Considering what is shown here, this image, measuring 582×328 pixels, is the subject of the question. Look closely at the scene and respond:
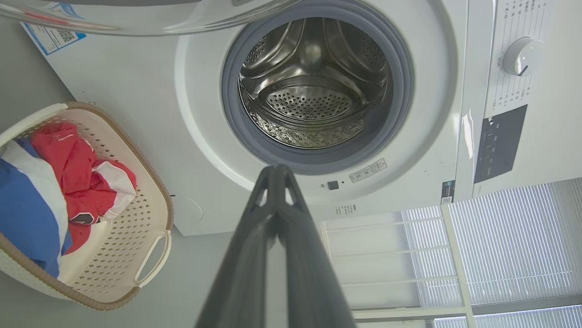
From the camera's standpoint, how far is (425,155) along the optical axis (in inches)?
19.44

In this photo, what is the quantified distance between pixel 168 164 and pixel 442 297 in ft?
6.70

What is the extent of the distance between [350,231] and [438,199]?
157.1 centimetres

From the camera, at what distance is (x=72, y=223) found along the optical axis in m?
0.42

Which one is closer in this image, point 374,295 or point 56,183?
point 56,183

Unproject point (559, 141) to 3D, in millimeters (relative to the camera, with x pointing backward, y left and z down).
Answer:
(-481, -538, -45)

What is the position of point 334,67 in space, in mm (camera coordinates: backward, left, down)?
(-774, -137, -301)

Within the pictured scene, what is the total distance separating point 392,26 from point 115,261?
64.1 centimetres

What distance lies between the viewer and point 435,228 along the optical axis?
1847 mm

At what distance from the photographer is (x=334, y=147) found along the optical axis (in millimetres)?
557

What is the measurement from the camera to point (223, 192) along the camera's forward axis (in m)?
0.59

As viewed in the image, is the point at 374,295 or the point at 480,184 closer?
the point at 480,184

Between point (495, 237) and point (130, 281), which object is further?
point (495, 237)

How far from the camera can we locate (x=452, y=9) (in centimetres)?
34.8

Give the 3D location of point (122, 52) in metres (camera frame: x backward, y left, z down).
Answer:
(-0.413, 0.292, -0.194)

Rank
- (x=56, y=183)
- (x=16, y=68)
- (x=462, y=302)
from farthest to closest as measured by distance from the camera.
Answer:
(x=462, y=302), (x=16, y=68), (x=56, y=183)

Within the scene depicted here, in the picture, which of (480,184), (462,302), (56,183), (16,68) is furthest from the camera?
(462,302)

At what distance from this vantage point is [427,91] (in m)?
0.43

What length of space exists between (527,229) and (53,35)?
8.178ft

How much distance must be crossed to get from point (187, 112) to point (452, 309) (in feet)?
6.89

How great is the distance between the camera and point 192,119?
496 millimetres

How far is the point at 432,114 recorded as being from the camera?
1.488ft

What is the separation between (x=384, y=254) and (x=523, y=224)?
3.129ft
